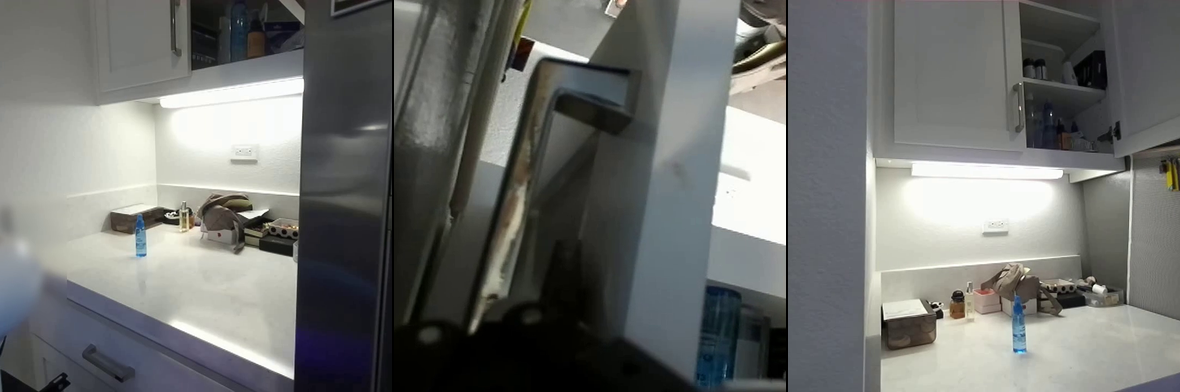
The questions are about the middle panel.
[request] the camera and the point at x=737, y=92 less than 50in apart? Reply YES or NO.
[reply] YES.
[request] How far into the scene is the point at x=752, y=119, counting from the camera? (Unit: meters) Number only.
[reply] 0.991
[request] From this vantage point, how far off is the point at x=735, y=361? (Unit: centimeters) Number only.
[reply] 58.6
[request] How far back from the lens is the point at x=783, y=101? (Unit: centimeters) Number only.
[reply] 101.2
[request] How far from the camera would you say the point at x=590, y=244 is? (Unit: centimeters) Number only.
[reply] 15.1
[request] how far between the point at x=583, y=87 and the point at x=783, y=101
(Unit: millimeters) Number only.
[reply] 942
